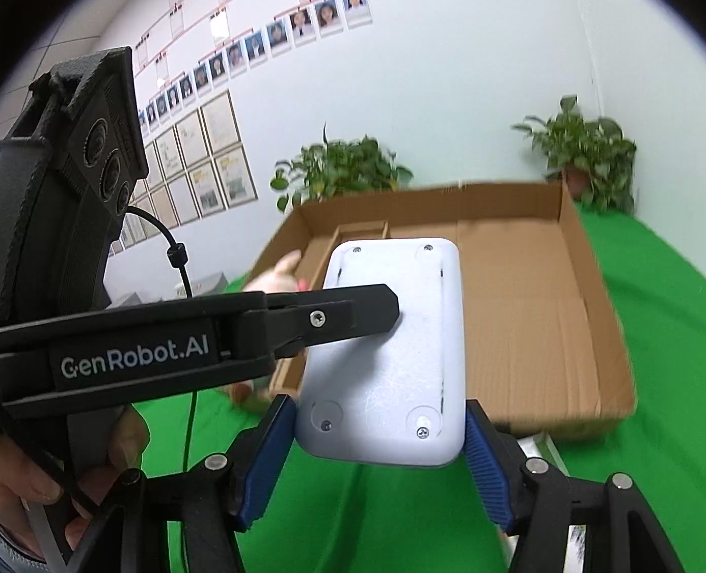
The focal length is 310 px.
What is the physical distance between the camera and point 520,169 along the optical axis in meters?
0.997

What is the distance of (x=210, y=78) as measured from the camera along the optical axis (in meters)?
1.175

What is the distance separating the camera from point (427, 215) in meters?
0.463

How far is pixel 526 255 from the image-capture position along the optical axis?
369 millimetres

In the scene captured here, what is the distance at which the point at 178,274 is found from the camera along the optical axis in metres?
1.839

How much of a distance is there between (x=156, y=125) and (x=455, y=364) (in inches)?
78.77

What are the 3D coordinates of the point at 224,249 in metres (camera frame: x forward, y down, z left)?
(1.629, -0.212, 0.711)

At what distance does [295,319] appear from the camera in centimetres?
8.5

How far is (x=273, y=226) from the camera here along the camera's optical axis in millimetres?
1463

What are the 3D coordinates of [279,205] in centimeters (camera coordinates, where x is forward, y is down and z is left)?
(108.4, -29.1, 26.4)

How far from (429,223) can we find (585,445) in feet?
1.228

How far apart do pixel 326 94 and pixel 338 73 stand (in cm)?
10.5

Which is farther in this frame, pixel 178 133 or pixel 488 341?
pixel 178 133

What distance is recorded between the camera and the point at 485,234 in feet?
1.379

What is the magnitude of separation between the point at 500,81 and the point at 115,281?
300.1cm

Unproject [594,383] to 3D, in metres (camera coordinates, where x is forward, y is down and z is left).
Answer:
(0.226, 0.090, -0.232)

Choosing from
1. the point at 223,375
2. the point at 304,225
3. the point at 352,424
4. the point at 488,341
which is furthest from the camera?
the point at 304,225

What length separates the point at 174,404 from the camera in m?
0.390

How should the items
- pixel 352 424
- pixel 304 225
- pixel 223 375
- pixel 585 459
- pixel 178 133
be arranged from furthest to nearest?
pixel 178 133, pixel 304 225, pixel 585 459, pixel 352 424, pixel 223 375

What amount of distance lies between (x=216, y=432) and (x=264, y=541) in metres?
0.161

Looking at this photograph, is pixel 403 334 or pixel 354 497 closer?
pixel 403 334

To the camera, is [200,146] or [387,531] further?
[200,146]

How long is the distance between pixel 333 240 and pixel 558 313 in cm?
30.4
